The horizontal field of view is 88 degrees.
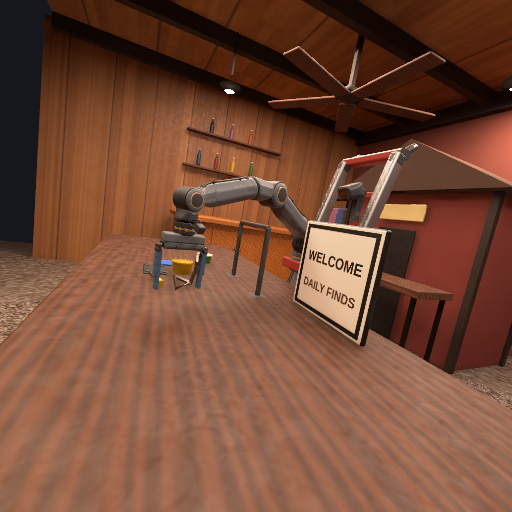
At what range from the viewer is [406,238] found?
114.28 inches

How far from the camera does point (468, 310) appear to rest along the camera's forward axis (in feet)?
7.62

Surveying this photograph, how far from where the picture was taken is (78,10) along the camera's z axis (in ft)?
10.68

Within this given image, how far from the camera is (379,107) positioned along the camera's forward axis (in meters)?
2.95

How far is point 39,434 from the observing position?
33.5 centimetres

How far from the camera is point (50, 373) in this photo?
44.6 cm

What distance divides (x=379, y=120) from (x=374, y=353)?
5.33 metres

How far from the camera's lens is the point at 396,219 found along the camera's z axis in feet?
9.95

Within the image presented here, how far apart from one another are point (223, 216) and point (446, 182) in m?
3.33

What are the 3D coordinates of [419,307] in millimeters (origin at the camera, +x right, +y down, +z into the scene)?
(1686, 531, 2740)

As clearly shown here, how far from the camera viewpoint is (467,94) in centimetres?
333.3

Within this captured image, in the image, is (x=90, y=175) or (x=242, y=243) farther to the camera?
(x=90, y=175)

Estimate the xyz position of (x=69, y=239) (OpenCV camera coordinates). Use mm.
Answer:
(-2786, -246, 3969)

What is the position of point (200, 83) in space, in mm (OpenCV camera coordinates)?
(-886, -2755, 4243)

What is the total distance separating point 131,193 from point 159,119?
4.025 ft

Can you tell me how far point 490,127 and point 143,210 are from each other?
5077mm

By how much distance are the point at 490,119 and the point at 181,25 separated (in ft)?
13.31

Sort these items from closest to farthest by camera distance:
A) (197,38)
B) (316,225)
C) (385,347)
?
(385,347) → (316,225) → (197,38)

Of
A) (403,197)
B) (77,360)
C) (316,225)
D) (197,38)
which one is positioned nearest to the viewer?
(77,360)

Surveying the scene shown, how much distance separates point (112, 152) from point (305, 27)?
304.0cm

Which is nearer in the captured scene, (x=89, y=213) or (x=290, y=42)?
(x=290, y=42)

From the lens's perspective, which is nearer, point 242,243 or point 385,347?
point 385,347

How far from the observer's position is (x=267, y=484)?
1.052 ft
